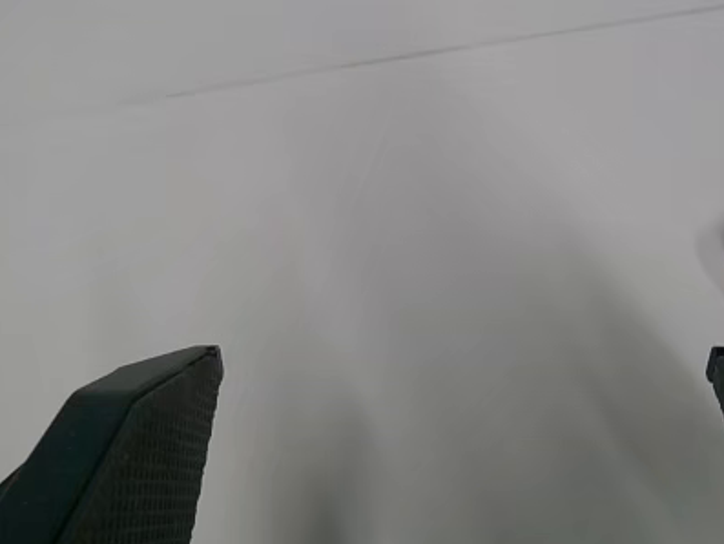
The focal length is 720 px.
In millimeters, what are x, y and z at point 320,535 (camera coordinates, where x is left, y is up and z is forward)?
(9, -60, 161)

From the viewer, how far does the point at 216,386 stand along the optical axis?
10.3cm

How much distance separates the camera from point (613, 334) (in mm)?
186

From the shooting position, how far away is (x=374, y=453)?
0.171 metres

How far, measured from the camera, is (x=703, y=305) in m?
0.192

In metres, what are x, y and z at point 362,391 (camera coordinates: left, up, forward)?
(0.000, -0.031, 0.182)

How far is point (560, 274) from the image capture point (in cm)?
20.0

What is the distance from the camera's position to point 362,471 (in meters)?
0.169

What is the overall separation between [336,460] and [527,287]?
7.1 centimetres

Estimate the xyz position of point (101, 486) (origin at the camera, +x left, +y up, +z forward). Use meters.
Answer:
(0.023, -0.019, 0.065)

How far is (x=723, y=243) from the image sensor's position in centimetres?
20.5

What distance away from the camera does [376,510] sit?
163 mm

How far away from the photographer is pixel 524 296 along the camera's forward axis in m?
0.196

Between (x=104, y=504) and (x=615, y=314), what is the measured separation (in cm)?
15.6
